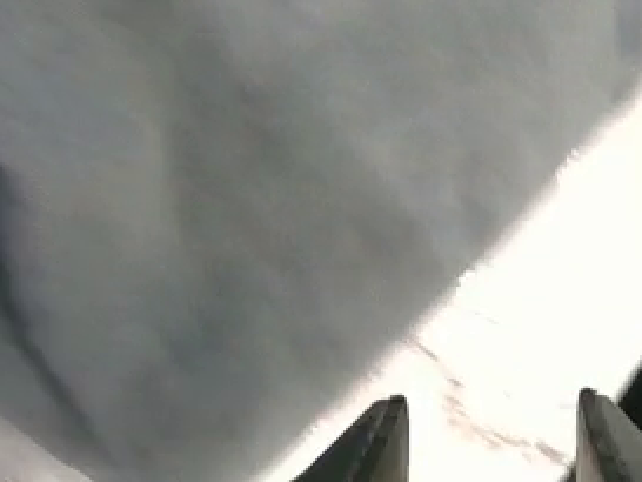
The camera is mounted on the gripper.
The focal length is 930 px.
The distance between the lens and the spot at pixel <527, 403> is 26 cm.
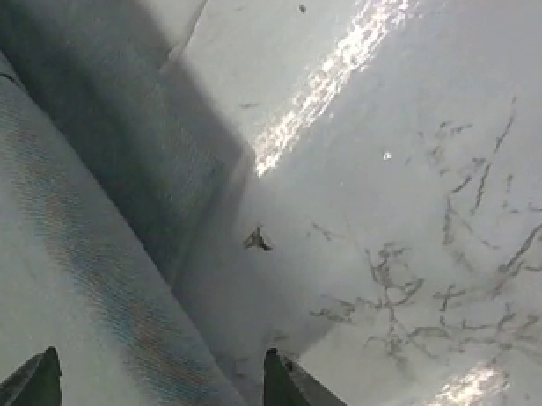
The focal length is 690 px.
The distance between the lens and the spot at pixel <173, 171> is 18 cm.
